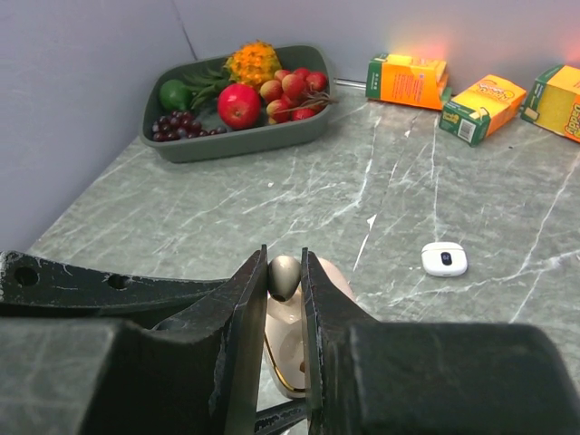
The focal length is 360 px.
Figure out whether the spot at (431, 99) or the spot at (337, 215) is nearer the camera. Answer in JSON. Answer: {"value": "spot at (337, 215)"}
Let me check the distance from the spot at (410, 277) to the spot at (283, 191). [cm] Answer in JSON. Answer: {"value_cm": 23.8}
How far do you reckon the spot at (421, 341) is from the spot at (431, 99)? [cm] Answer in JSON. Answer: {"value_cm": 66.7}
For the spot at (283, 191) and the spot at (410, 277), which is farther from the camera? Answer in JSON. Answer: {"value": "spot at (283, 191)"}
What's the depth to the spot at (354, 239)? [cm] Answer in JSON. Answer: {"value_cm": 50.6}
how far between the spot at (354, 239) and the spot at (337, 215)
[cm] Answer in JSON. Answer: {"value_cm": 5.0}
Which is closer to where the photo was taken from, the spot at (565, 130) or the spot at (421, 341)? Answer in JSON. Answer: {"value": "spot at (421, 341)"}
